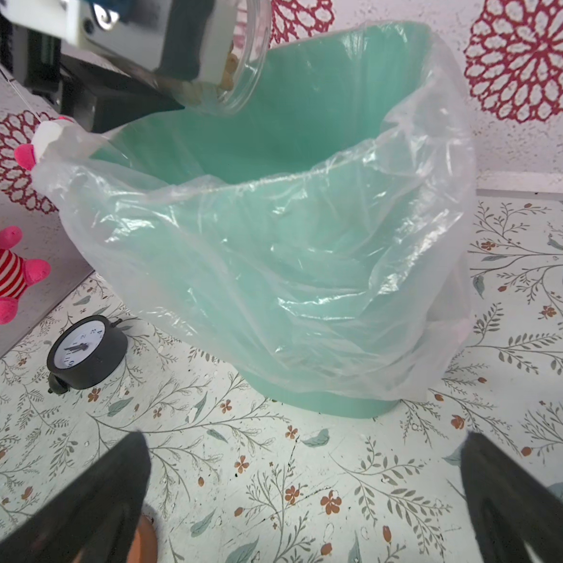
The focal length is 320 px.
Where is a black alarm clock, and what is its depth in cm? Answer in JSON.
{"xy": [88, 349], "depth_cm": 42.5}
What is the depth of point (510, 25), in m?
0.39
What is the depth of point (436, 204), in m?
0.13
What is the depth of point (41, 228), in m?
0.61
